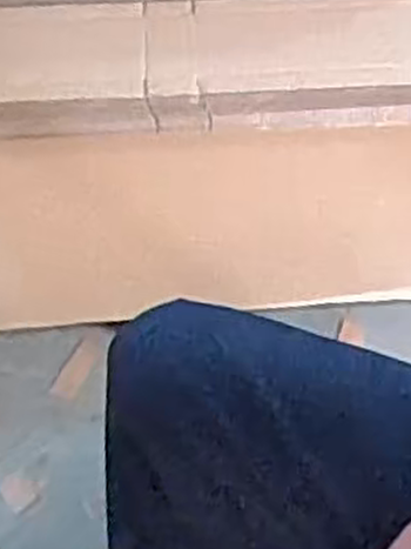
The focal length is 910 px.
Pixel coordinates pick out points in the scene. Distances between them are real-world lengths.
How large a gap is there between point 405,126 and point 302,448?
2.640 feet

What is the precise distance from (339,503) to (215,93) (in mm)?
780

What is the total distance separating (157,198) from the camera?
119.1 cm

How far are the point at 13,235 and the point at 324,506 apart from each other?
738mm

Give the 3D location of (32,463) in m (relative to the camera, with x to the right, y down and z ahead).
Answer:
(-0.198, 0.212, 1.094)

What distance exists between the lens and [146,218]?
1187 mm

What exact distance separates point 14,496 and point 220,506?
21.89 inches

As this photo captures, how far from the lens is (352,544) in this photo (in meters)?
0.558

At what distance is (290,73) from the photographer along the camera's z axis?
124.6cm

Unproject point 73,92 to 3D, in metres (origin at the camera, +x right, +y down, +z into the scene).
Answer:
(-0.188, -0.258, 1.274)

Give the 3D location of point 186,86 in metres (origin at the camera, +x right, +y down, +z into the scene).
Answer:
(-0.027, -0.257, 1.230)

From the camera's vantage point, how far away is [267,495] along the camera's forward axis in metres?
0.561

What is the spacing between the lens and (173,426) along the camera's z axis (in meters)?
0.565

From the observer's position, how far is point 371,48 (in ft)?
4.179

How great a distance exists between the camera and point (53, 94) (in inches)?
49.80

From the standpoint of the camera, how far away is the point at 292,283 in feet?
3.676

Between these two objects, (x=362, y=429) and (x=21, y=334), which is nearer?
(x=362, y=429)

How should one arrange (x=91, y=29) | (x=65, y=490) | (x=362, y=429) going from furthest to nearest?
(x=91, y=29) → (x=65, y=490) → (x=362, y=429)

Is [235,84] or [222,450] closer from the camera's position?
[222,450]

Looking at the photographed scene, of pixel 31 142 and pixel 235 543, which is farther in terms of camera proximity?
pixel 31 142

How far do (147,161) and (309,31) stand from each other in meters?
0.322

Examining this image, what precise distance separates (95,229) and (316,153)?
12.46 inches

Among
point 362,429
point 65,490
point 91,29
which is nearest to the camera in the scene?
point 362,429
